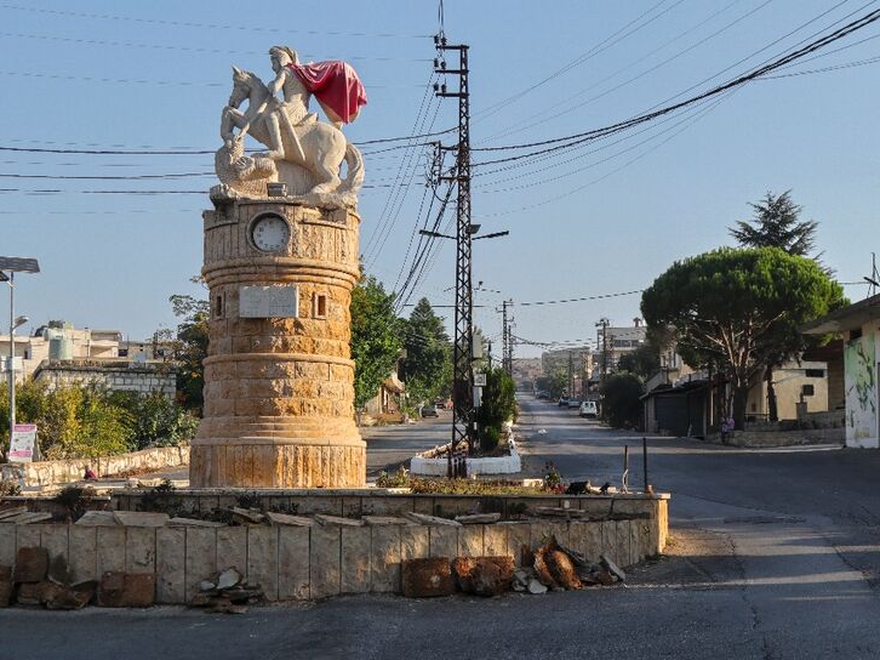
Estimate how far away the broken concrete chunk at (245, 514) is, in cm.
1143.0
